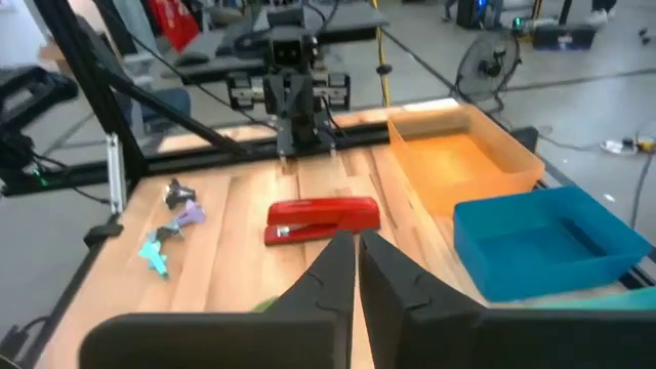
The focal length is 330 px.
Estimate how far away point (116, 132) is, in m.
0.64
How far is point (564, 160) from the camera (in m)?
2.03
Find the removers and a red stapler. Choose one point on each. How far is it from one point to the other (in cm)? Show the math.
Removers: pixel (172, 228), depth: about 54.8 cm
Red stapler: pixel (323, 219), depth: about 50.0 cm
Offset in the image plane: about 25.0 cm
Depth offset = 54.8 - 50.0 = 4.8 cm
Straight-line distance = sqrt(offset in the image plane^2 + depth offset^2) = sqrt(25.0^2 + 4.8^2) = 25.5 cm
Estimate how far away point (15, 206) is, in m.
0.71
